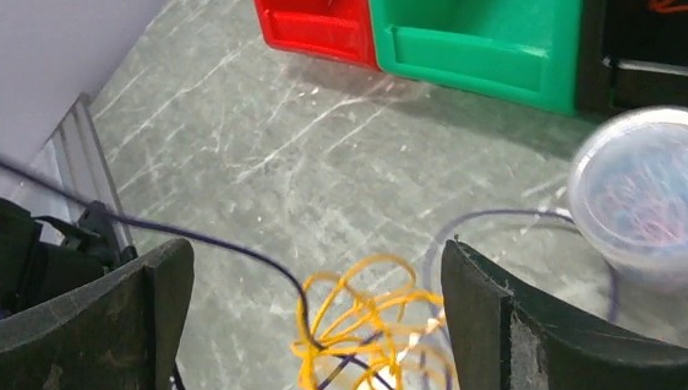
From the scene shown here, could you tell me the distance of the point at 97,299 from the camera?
0.096 metres

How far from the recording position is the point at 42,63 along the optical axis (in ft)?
1.985

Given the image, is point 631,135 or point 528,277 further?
point 528,277

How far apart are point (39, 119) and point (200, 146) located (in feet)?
1.026

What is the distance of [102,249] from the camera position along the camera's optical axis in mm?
476

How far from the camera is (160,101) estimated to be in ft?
1.741

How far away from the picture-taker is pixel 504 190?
0.911ft

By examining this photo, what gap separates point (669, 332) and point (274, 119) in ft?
0.960

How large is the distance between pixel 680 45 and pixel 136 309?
25.6cm

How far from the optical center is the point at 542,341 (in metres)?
0.077

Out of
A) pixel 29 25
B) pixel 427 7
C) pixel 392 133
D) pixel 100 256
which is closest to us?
pixel 427 7

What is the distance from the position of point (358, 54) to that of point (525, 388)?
269mm

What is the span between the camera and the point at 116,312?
9.8cm

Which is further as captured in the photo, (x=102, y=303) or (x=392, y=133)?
(x=392, y=133)

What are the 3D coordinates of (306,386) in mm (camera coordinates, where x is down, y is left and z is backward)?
(111, 22, -310)

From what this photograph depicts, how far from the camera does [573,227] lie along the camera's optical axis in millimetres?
251

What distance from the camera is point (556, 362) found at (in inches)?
2.85

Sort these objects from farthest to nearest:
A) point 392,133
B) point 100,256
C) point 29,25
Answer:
point 29,25
point 100,256
point 392,133

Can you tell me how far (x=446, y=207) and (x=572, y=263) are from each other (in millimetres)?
73

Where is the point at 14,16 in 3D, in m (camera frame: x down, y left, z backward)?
(-0.193, 0.358, -0.563)

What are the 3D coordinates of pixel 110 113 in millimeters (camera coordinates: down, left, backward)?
(-91, 262, -589)

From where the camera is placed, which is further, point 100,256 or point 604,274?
point 100,256

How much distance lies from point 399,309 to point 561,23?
162mm
